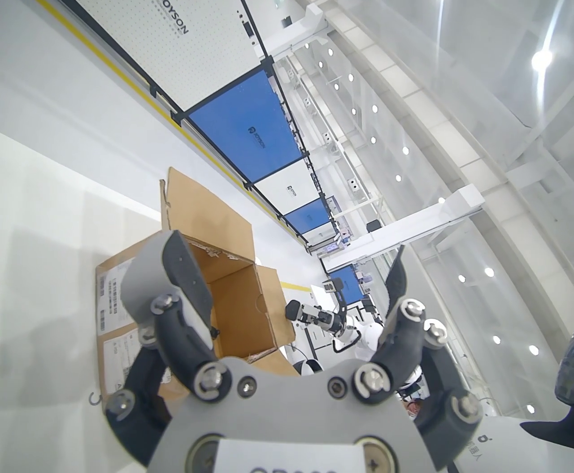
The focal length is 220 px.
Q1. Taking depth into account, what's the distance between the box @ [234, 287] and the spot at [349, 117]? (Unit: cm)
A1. 787

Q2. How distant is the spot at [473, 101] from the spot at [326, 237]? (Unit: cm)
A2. 413

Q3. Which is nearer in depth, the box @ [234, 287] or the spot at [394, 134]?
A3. box @ [234, 287]

